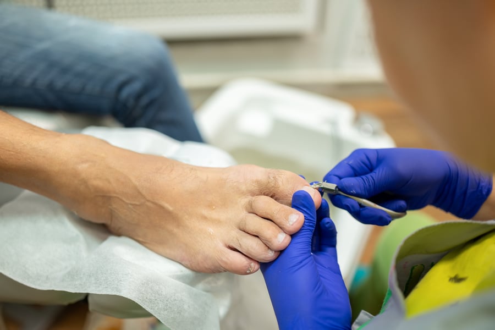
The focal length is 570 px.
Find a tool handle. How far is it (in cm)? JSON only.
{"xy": [374, 205], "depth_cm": 55.3}
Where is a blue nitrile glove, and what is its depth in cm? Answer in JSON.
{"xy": [408, 182], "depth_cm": 57.1}
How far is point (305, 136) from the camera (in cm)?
84.8
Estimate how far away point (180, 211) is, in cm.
56.7
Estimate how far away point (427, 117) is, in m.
0.405
